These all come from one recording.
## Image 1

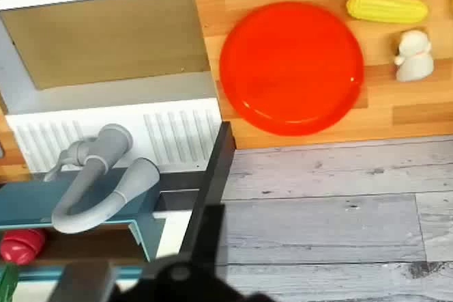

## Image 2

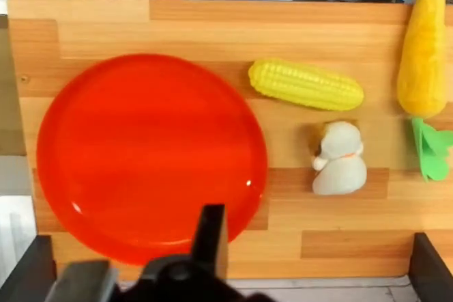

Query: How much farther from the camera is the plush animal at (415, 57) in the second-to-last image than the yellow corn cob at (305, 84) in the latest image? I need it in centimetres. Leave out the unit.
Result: 21.8
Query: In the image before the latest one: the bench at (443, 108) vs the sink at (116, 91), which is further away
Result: sink
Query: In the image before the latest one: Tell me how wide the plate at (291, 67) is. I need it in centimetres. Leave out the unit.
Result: 18.4
